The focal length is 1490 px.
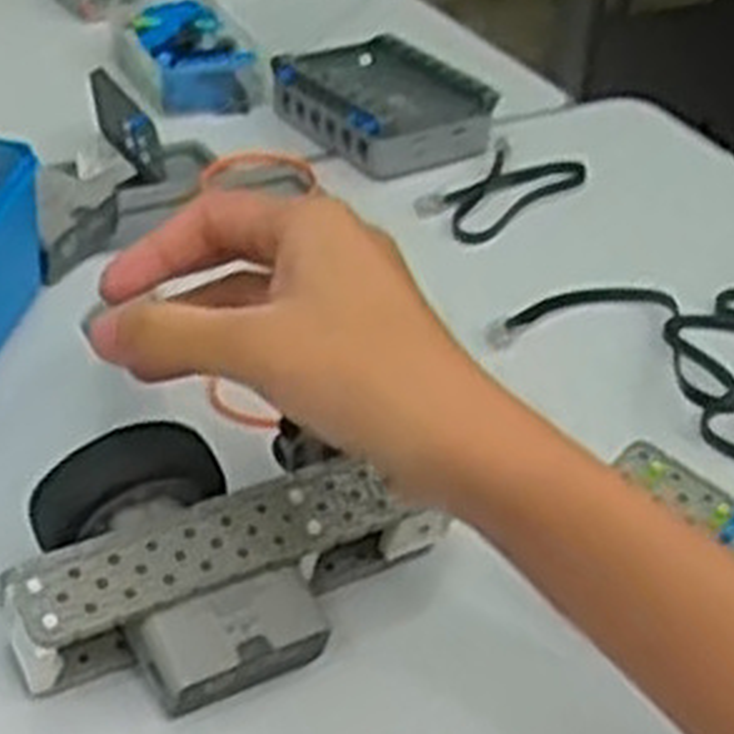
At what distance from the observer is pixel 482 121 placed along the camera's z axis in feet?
2.480

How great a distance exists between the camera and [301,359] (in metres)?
0.413

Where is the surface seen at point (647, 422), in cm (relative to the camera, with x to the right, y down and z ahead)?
(11.6, 2.3, 61.3)

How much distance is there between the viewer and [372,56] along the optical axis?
2.698 feet

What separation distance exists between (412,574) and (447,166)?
28.7 cm

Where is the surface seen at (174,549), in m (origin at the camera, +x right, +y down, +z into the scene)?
(-0.060, 0.057, 0.465)

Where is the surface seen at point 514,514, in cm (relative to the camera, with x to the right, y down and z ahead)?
(4.1, 4.0, 40.7)

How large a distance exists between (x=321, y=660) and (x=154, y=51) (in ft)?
1.368

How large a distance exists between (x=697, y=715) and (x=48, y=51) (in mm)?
599

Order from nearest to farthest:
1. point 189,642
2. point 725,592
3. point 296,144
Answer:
point 725,592
point 189,642
point 296,144

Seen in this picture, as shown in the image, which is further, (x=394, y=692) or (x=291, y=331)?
(x=394, y=692)

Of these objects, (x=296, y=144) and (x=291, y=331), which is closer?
(x=291, y=331)

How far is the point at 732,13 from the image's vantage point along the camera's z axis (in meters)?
1.227

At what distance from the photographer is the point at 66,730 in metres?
0.457

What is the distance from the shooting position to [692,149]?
0.789m

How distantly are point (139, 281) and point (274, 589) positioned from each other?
0.105 meters

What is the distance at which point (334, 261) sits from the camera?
419mm

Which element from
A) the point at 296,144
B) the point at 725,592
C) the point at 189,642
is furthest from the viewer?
the point at 296,144

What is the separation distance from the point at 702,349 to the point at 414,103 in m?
0.214

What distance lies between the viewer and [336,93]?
2.471 ft

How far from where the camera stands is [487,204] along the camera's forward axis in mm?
727

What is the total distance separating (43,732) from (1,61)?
1.676ft
